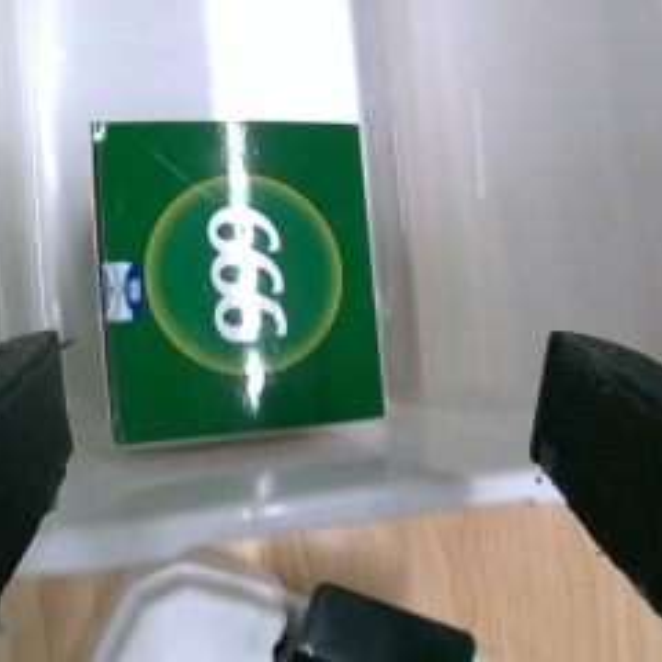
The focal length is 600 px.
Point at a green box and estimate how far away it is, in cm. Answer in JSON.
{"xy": [235, 252], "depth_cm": 15.9}
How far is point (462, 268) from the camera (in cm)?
26.6
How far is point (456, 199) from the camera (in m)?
0.267
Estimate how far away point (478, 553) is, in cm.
25.6
